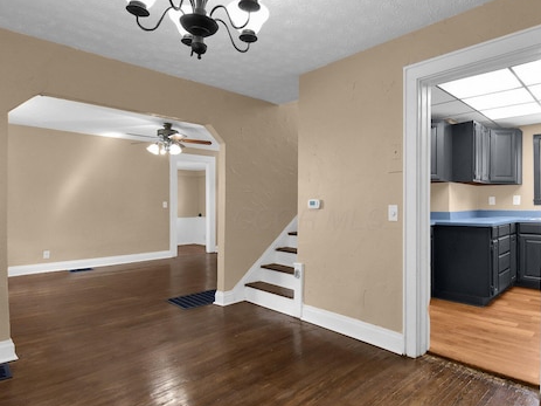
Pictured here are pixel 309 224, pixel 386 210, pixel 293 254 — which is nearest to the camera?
pixel 386 210

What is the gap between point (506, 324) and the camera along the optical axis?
306 cm

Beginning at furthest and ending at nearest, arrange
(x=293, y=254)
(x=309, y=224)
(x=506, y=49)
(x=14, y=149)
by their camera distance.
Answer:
1. (x=14, y=149)
2. (x=293, y=254)
3. (x=309, y=224)
4. (x=506, y=49)

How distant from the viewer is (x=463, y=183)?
187 inches

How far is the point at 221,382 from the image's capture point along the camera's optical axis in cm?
229

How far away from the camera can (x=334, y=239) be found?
3.17m

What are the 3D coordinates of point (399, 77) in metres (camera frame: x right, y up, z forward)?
(1.01, 0.97, 2.68)

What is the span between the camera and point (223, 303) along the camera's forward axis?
4016mm

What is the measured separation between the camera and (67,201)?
254 inches

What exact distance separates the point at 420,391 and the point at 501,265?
271 cm

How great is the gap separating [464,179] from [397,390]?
3290 mm

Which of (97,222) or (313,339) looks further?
(97,222)

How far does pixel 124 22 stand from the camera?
2698 mm

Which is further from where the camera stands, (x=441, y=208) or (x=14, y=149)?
(x=14, y=149)

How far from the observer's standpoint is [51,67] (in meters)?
3.06

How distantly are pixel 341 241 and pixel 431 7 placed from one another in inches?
74.2

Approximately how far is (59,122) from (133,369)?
463 cm

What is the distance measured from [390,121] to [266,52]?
1198 millimetres

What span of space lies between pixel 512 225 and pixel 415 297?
2.77m

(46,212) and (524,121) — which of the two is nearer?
(524,121)

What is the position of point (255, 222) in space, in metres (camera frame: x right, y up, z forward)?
(-0.17, -0.25, 4.36)

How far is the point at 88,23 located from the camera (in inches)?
108

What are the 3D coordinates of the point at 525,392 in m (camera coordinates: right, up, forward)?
(1.57, -1.17, 1.95)
